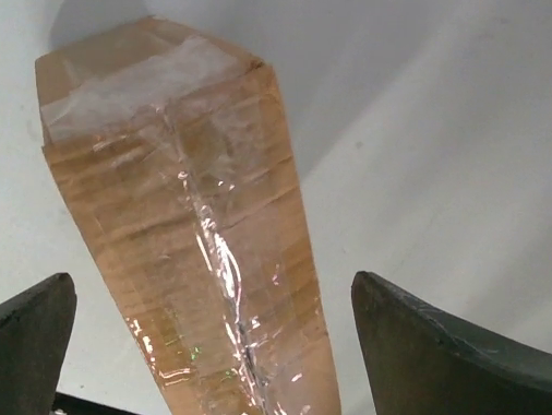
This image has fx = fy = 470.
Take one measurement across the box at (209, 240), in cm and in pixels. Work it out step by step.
True span: about 7.3 cm
Edges: (105, 280), (302, 206)
Apparent span = sqrt((302 - 105)^2 + (280 - 206)^2) = 210 px
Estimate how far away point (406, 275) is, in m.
0.447
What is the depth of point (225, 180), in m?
0.154
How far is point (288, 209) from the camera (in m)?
0.166
